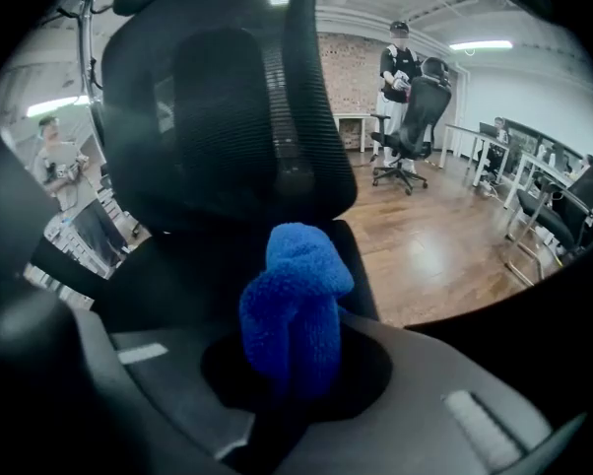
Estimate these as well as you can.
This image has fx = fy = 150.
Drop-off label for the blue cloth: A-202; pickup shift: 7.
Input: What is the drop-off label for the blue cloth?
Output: The drop-off label for the blue cloth is A-202.
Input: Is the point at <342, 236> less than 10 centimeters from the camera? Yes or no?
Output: no
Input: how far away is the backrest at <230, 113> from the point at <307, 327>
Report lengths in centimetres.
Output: 19.2 centimeters
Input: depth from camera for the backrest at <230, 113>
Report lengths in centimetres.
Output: 12.0 centimeters
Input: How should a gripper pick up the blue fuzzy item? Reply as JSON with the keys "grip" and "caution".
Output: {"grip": "close gently around the soft fabric and lift it straight up", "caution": "avoid catching the chair behind it"}
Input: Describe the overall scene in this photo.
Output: A wide-angle view shows an office-like room with a wooden floor, a brick wall at the back and white tables on the right. A black office chair is close to the camera, with a blue fuzzy cloth-like item in front of it. One person stands near another office chair in the background, and another person is at the left.
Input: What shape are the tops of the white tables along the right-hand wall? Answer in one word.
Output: Rectangular
